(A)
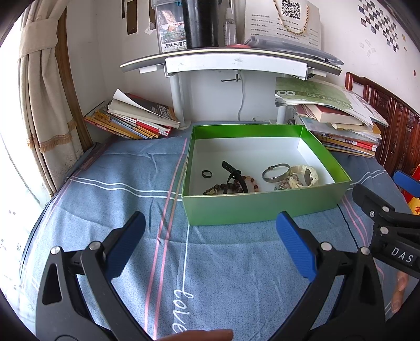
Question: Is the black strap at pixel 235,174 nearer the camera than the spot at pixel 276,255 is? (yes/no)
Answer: No

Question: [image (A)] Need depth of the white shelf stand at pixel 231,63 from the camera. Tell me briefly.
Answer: Roughly 21.7 cm.

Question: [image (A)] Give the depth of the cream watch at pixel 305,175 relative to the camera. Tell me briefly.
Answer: 28.0 cm or so.

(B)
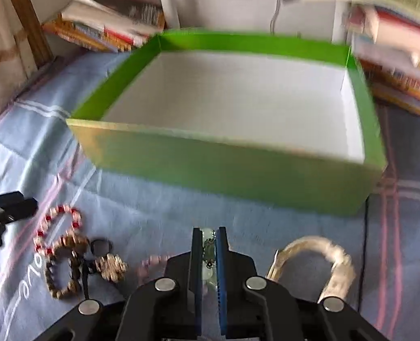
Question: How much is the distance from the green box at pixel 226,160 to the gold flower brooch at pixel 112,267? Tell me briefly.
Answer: My estimate is 12.1 cm.

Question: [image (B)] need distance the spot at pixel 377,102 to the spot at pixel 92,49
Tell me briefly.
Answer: I get 56.7 cm.

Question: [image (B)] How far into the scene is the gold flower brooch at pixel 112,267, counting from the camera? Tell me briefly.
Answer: Estimated at 17.2 cm.

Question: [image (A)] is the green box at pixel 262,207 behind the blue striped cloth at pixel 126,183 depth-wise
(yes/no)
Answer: No

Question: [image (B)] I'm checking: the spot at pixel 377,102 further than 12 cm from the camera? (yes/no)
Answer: Yes

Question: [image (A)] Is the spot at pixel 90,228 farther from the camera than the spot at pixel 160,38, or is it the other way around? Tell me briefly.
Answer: The spot at pixel 160,38, it's more distant.

